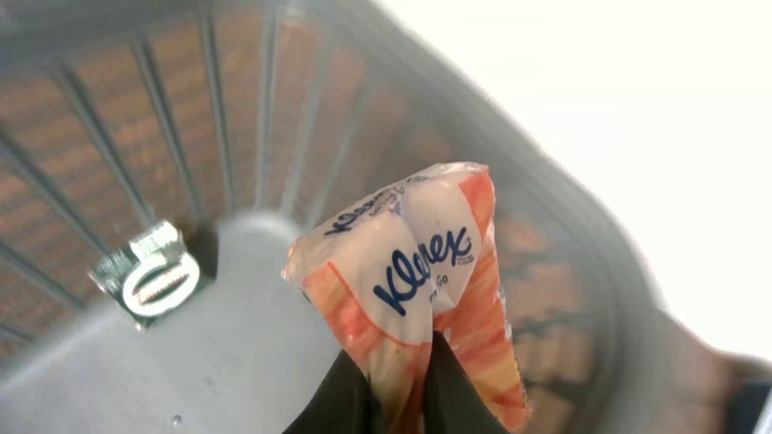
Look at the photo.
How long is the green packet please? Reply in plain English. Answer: Somewhere around 4.0in.
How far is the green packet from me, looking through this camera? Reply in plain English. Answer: About 11.6in.
